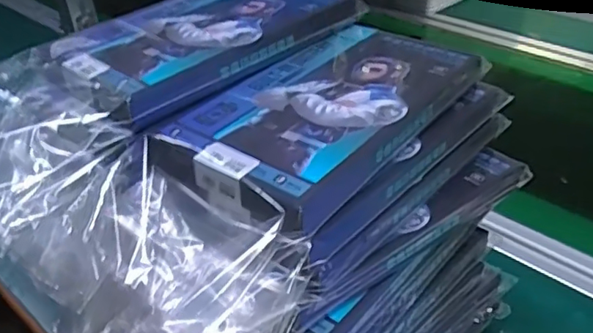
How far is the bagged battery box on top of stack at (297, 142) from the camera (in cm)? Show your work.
Edges: (149, 157), (487, 63)
Actual size ≈ 18.0 cm
Apparent size = √((487 - 149)² + (157 - 63)²) = 351 px
Focal length ≈ 570 px
Distance = focal length × actual size / apparent size = 570 × 18.0 / 351 = 29.2 cm
